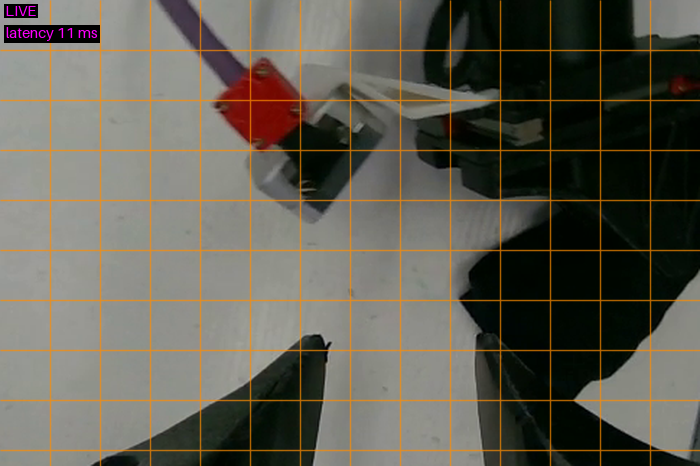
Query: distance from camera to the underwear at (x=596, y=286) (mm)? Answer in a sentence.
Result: The range from the camera to the underwear at (x=596, y=286) is 258mm.
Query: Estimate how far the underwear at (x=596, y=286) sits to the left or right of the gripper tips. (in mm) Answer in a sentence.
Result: To line the gripper up with the underwear at (x=596, y=286), it needs to move 84mm to the right.
